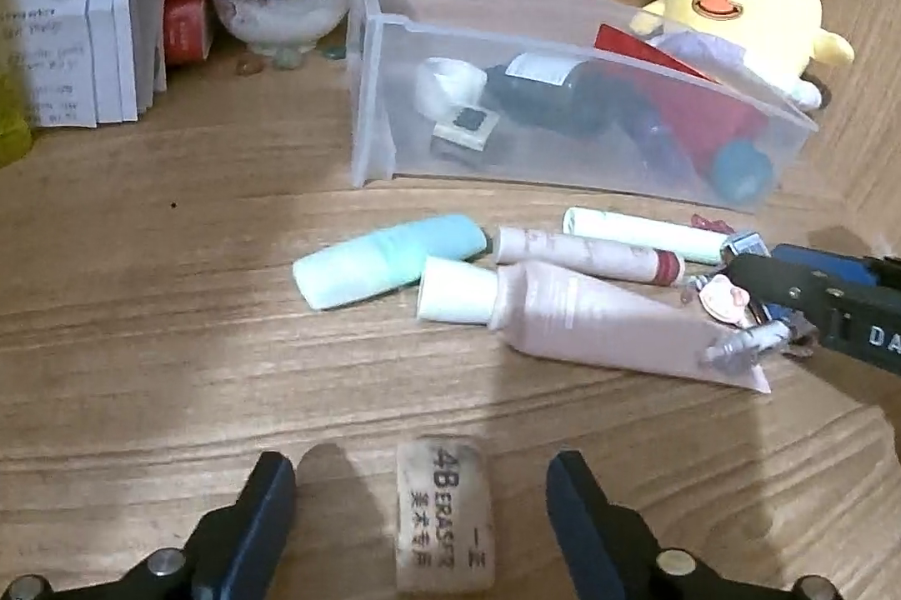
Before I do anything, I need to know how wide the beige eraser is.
The breadth of the beige eraser is about 2.3 centimetres.
